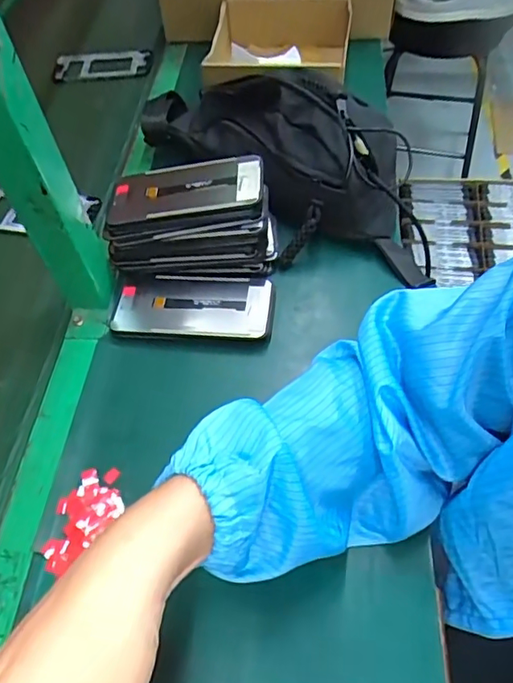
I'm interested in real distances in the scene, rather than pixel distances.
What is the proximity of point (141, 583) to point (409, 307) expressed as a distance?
253 mm

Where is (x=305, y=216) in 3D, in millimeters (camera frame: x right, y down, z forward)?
(52, -134, 565)

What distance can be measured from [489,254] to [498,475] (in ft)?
3.199

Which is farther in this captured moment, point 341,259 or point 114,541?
point 341,259

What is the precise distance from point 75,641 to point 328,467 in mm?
168

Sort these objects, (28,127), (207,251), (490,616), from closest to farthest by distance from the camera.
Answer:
(490,616) < (28,127) < (207,251)

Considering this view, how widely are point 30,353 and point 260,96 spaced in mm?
367

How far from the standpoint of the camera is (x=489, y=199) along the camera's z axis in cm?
127.0

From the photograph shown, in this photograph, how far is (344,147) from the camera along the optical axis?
54.1 cm

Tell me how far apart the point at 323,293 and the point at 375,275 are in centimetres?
6.0

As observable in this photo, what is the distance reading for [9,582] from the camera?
40.8cm

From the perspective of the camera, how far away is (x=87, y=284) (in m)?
0.515

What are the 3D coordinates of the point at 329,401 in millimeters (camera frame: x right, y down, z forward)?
(47, 39, 343)

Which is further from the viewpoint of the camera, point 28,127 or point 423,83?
point 423,83

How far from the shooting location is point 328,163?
536 millimetres

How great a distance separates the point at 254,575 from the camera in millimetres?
318

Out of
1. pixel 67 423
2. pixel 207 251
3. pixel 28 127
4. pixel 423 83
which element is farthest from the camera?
pixel 423 83

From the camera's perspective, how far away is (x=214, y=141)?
61.1 centimetres

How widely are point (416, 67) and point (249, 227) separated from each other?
192.4 centimetres

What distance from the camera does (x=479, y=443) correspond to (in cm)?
33.4

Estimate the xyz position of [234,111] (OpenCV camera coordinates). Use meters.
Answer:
(-0.025, -0.265, 0.607)

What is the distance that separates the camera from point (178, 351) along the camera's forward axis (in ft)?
1.688

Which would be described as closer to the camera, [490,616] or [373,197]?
[490,616]
